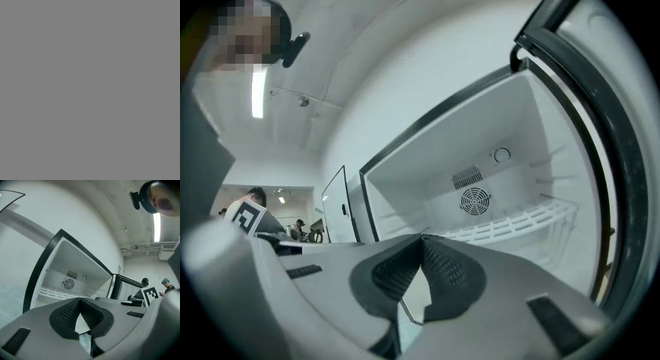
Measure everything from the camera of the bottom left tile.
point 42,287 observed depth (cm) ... 23.5
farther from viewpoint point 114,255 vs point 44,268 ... point 114,255
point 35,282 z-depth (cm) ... 9.2
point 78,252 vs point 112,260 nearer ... point 78,252
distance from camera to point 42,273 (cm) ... 10.6
